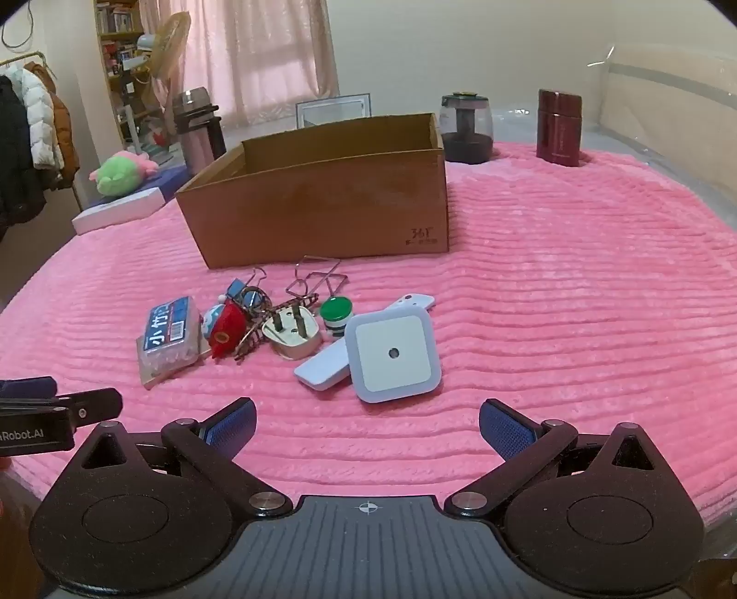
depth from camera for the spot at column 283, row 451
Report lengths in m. 0.232 m.
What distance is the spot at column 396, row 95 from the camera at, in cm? Maybe 124.4 cm.
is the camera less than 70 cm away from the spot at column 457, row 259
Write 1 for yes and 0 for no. 1
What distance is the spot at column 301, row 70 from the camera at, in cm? Maybe 175.1 cm.
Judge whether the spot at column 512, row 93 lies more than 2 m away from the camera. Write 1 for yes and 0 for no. 0
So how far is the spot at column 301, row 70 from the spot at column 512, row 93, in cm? 133.9 cm
